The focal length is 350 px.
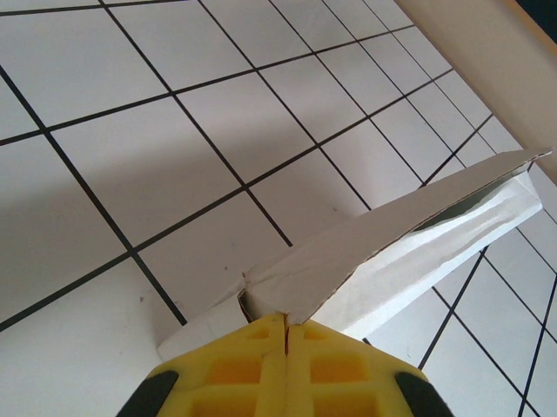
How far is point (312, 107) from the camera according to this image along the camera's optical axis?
1.176 ft

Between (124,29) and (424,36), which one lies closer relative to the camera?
(124,29)

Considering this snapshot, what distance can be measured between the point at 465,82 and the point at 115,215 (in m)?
0.597

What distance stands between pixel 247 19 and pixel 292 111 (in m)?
0.126

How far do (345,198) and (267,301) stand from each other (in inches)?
9.34

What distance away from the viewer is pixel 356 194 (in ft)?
1.086

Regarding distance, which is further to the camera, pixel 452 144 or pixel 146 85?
pixel 452 144

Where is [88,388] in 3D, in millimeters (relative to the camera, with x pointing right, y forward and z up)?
(-97, 176, -92)

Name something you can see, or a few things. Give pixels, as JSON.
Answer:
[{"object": "paper box", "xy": [392, 243]}]

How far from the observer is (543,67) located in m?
0.533

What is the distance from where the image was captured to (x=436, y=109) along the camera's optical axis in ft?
1.587

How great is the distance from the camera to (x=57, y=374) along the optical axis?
0.173 metres

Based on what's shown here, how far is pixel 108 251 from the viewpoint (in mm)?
209

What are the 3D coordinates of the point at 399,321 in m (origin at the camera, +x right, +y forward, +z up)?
(0.103, 0.287, -0.093)

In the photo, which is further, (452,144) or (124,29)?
(452,144)

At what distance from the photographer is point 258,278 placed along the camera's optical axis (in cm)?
10.6

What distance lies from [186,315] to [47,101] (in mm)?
174

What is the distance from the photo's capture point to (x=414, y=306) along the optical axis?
30.2 centimetres
